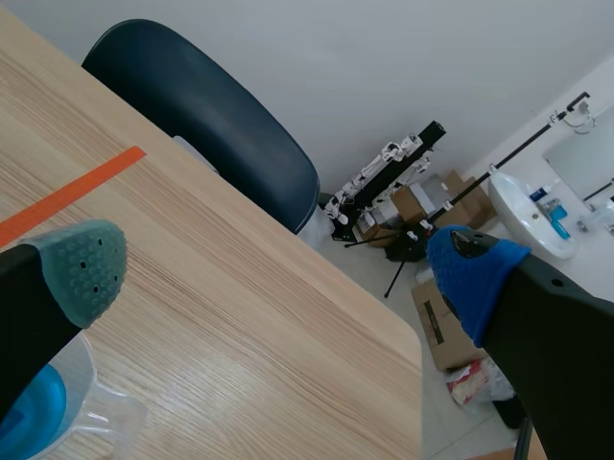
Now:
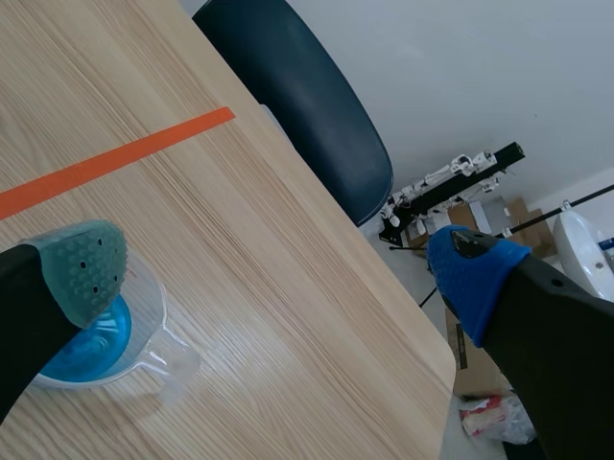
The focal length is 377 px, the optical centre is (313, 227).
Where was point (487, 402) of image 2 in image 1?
[469, 368]
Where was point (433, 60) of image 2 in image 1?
[340, 60]
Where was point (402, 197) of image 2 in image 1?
[345, 195]
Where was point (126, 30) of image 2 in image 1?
[6, 89]
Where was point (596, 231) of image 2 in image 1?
[525, 185]
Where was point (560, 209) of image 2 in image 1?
[488, 173]
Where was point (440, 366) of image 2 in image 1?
[403, 346]
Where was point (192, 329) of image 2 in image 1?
[140, 377]
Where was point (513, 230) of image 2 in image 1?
[453, 202]
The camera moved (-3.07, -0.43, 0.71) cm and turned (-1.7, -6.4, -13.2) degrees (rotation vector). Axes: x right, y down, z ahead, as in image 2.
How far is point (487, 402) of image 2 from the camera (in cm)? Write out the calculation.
Match in image 1: (469, 368)
Lens distortion: small
Without the rotation = (469, 368) rotated by (1.7, 6.4, 13.2) degrees = (481, 400)
Parallax in x = 481 - 487 = -6 px, too small to triangulate
Estimated depth: about 178.1 cm
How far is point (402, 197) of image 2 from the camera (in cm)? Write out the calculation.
Match in image 1: (345, 195)
Lens distortion: small
Without the rotation = (345, 195) rotated by (1.7, 6.4, 13.2) degrees = (396, 196)
Parallax in x = 396 - 402 = -6 px, too small to triangulate
Estimated depth: about 189.0 cm
